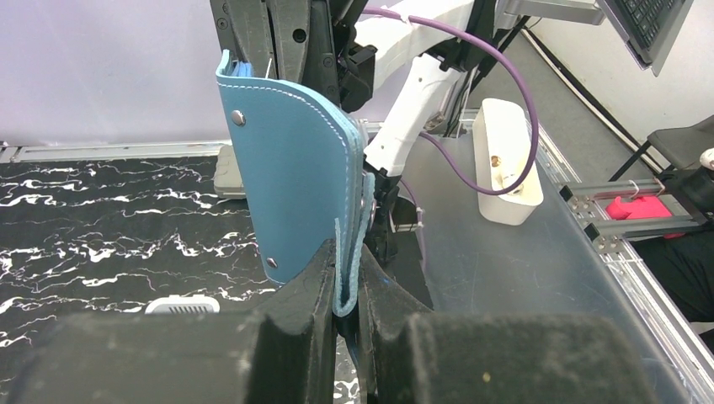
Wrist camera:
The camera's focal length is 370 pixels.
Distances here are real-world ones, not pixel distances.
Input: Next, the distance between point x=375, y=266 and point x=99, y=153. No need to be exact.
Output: 869 mm
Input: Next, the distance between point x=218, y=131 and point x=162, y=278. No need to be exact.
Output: 385 mm
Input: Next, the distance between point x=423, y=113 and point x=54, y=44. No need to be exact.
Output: 671 mm
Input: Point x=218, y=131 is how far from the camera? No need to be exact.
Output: 858 mm
